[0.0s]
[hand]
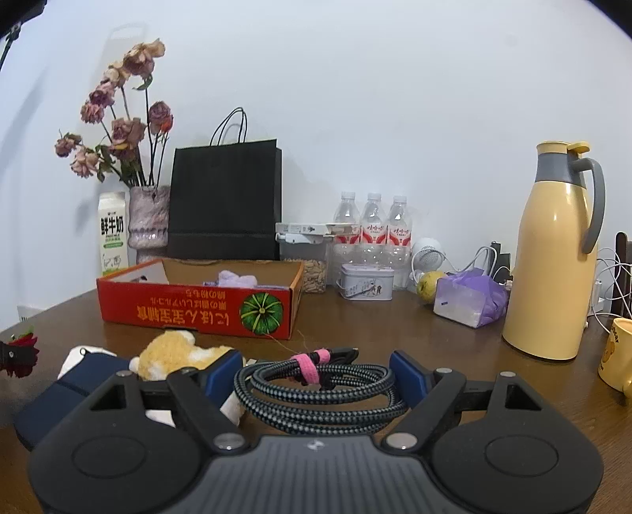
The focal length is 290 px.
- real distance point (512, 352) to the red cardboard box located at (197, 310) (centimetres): 45.1
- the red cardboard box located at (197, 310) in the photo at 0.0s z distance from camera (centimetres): 38.0
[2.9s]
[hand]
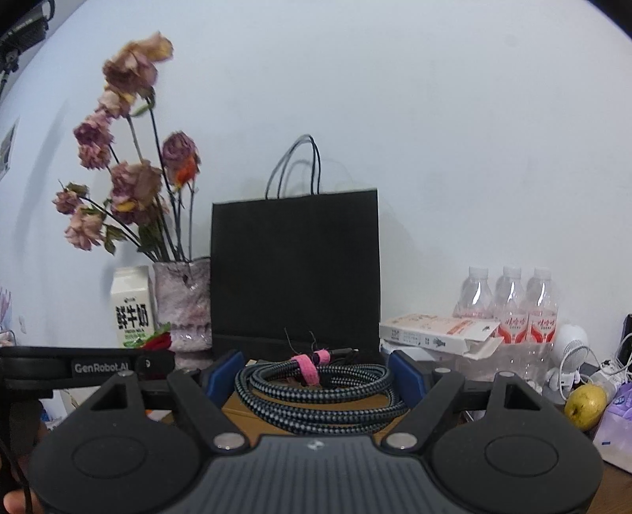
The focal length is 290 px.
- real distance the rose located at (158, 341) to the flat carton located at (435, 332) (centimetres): 30.6
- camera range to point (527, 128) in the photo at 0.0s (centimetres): 61.0
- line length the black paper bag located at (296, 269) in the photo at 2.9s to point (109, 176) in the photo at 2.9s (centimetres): 61.4
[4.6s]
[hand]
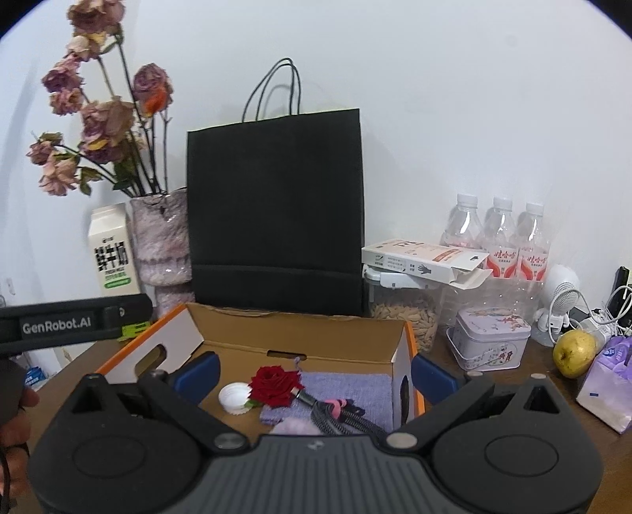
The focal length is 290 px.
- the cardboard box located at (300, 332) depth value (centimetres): 39.2
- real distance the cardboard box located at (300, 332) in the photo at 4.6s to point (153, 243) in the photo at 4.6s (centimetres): 26.1
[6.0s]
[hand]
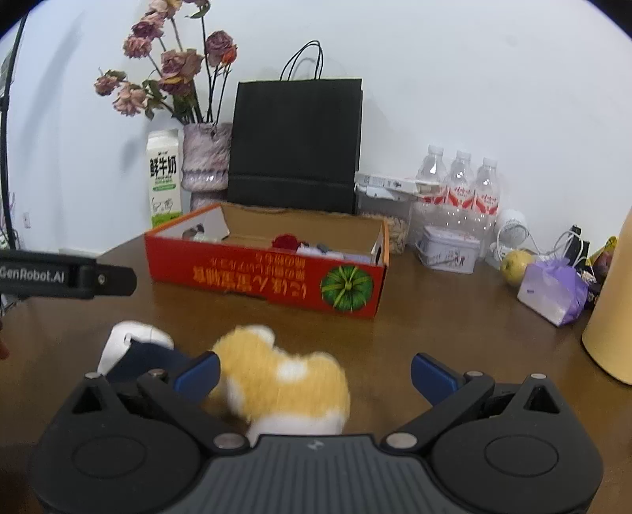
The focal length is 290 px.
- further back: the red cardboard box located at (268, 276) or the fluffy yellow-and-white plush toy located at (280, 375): red cardboard box
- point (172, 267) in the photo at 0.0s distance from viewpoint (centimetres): 59.7
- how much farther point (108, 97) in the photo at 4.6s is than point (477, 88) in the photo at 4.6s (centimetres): 10.8
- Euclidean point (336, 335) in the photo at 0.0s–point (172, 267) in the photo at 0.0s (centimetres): 41.1
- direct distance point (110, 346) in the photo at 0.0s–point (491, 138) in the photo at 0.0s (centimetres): 95.4
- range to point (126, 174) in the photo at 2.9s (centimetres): 31.6
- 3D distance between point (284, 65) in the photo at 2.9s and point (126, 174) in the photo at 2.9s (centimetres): 36.4
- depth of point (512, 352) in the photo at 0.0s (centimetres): 34.7
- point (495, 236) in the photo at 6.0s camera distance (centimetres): 54.7
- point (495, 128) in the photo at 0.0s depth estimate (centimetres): 61.9
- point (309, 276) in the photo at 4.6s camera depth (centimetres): 37.7
